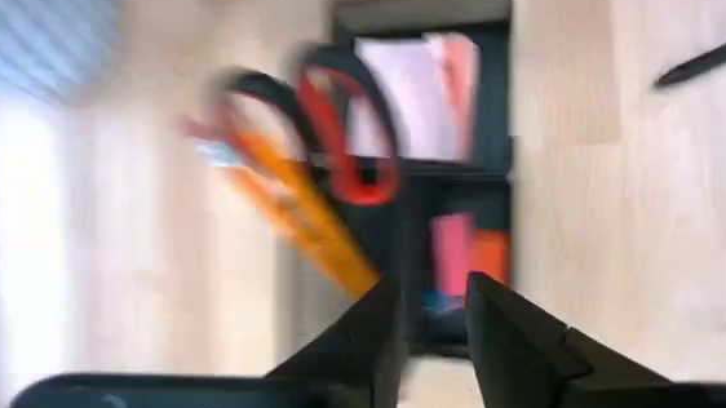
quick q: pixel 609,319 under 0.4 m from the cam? yes
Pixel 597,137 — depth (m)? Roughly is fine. 0.25 m
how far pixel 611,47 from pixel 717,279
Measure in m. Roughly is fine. 0.15 m
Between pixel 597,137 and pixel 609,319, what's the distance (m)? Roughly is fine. 0.11 m
